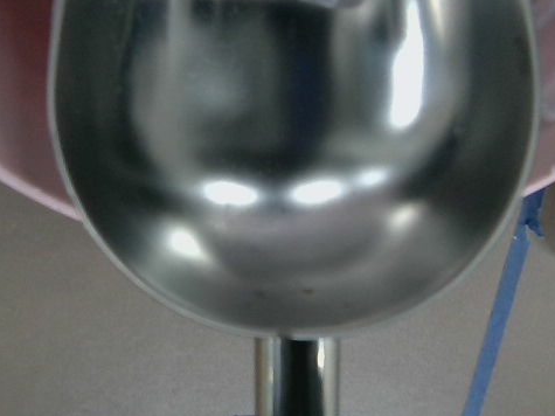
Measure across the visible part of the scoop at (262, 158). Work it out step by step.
Physical size ≈ 10.2 cm
Edge pixels: (59, 158), (529, 158)
Size in the image = 529 − 59 = 470 px
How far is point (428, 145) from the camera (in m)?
0.131
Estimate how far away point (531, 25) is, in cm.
11.7
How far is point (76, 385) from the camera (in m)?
0.230
